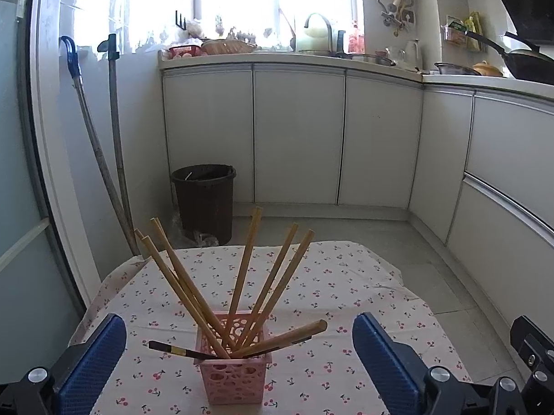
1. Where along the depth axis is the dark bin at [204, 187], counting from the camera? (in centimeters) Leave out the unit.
99.8
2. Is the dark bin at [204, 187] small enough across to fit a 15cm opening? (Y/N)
N
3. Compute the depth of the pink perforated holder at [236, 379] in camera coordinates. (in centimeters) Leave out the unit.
27.3
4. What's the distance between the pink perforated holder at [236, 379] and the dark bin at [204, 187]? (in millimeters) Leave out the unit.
809
